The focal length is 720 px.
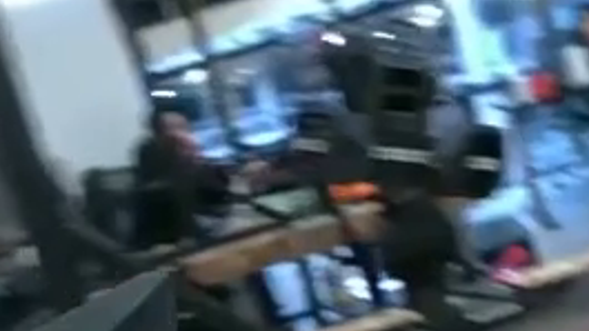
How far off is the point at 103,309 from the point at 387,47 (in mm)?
544

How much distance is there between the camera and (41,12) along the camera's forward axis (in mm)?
3368

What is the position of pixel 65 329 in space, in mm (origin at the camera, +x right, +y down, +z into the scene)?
(-27, 19, 87)

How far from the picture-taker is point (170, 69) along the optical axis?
3.525 metres

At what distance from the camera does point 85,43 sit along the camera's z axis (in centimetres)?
338.9

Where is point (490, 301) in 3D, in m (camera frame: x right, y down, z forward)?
(0.210, 0.145, 0.755)

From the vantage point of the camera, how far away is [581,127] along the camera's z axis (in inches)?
133.60

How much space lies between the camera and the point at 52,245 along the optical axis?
0.774 m

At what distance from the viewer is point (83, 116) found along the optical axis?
3396 mm

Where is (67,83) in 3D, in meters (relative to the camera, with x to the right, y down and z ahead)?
(-1.010, -0.367, 3.388)

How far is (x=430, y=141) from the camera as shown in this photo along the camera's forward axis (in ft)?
1.948

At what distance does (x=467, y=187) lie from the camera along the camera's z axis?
59.2cm

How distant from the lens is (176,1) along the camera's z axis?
11.520 feet
